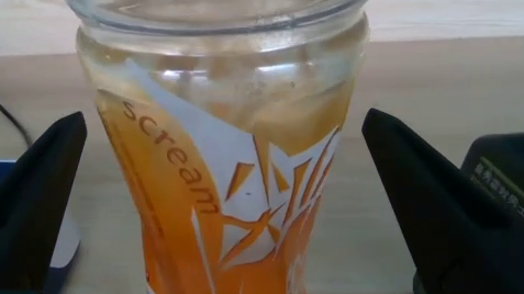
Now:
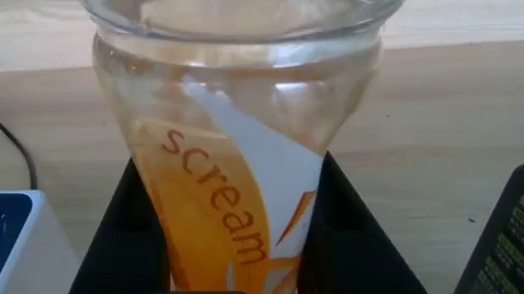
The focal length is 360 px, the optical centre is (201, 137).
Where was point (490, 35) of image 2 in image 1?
[478, 30]
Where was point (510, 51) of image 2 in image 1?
[496, 46]
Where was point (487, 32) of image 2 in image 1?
[475, 27]
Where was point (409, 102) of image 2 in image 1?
[395, 92]
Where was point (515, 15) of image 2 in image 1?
[503, 11]
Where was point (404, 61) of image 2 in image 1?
[394, 54]
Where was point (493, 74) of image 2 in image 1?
[478, 67]
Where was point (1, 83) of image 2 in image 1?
[0, 67]
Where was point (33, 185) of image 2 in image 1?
hidden
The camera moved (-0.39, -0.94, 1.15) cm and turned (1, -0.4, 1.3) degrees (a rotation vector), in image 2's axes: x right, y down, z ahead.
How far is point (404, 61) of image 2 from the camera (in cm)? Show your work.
Match in image 1: (394, 54)
Lens distortion: small
Without the rotation = (394, 54) rotated by (-1, 0.4, -1.3) degrees = (395, 56)
Disparity in x = 395 - 404 = -9 px, too small to triangulate
Depth by eye ~ 39.2 cm
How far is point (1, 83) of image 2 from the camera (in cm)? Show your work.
Match in image 1: (0, 67)
Lens distortion: small
Without the rotation = (0, 67) rotated by (-1, 0.4, -1.3) degrees = (2, 78)
Disparity in y = 78 - 83 = -5 px, too small to triangulate
Depth by eye ~ 45.6 cm
